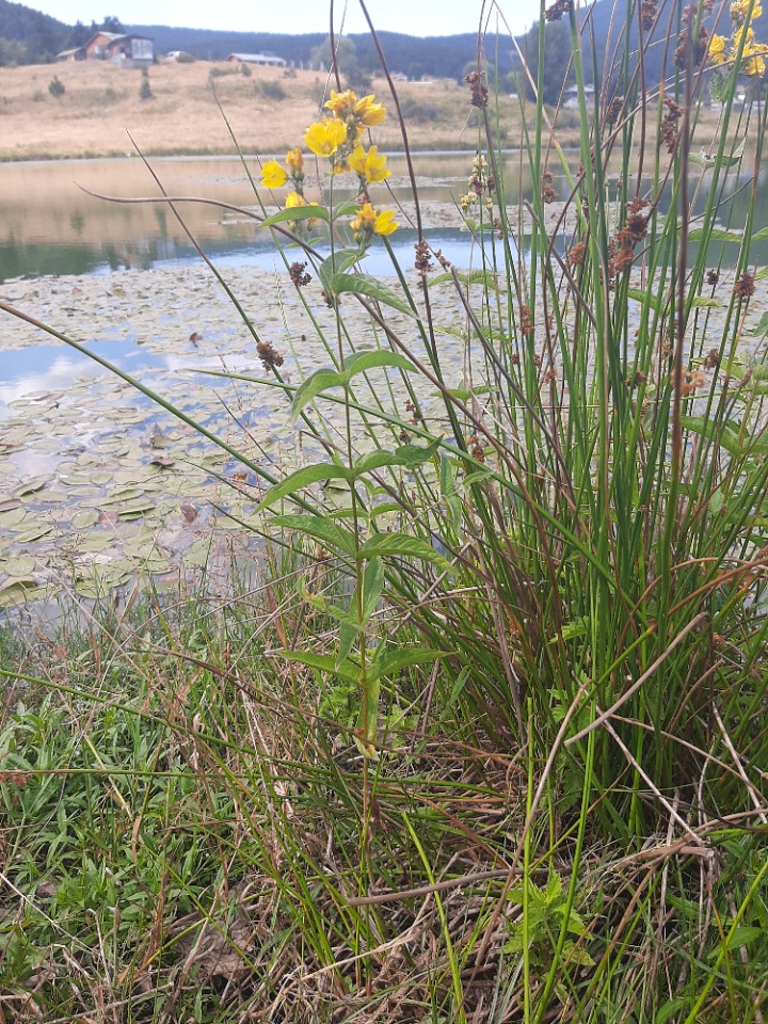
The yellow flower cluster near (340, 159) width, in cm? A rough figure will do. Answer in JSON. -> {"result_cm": 12}
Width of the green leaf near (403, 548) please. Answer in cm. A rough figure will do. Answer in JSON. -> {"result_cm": 2}
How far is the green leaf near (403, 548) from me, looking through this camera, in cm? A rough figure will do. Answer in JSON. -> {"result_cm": 95}
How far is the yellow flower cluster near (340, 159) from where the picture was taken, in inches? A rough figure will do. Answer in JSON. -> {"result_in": 37}
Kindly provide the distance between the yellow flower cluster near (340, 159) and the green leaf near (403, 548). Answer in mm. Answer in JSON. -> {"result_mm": 381}
